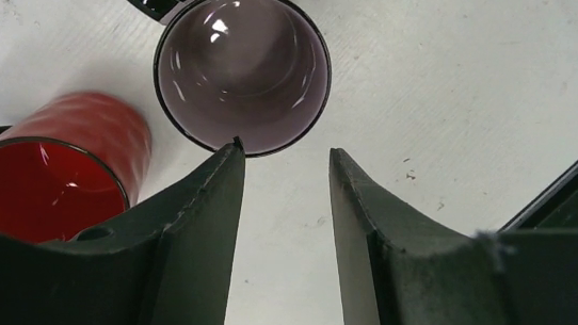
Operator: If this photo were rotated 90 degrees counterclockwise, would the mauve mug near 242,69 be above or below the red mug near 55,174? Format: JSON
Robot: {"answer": "above"}
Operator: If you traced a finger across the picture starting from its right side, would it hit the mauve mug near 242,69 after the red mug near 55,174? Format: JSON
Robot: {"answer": "no"}
